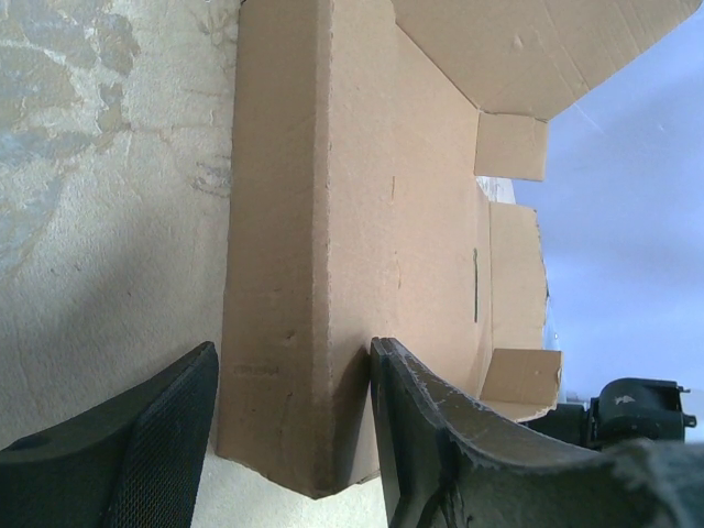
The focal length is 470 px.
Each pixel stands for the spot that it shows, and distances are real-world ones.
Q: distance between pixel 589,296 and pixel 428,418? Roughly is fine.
74 cm
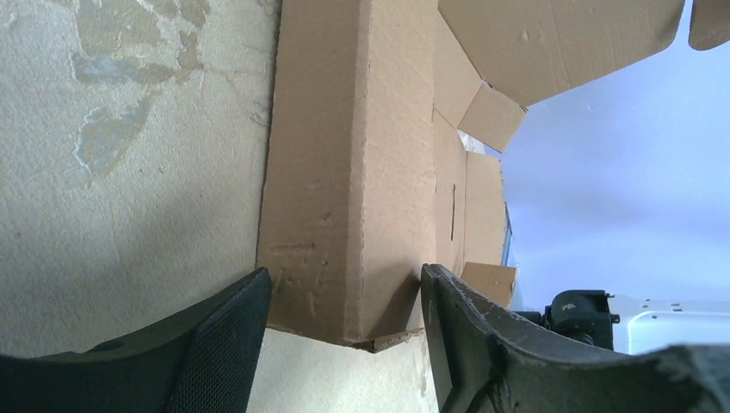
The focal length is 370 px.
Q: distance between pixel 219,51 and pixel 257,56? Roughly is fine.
2 cm
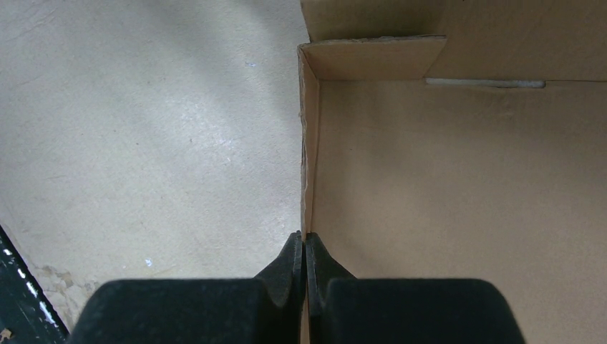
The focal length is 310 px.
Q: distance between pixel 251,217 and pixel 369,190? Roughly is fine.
8 cm
